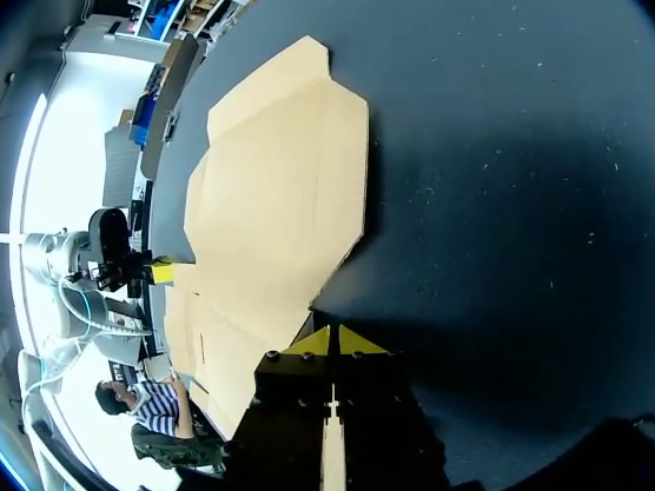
What's the range from the camera to the spot at 496,246?
=> 3 inches
How far do you reckon the spot at 349,338 is from the spot at 219,397?
=> 10 inches
So is the spot at 165,117 further from the camera than 98 inches, would you say? True or false?
=> false
Is the separation between the spot at 349,338 and the camera under 8 inches? True or false?
=> true
20 inches — is the spot at 193,120 closer than that to the camera? True or false?
=> true
I want to know how far the spot at 219,397 is from the camera.
=> 9 inches
If you measured from the camera, would the spot at 513,346 or the spot at 388,238 be closer?
=> the spot at 513,346
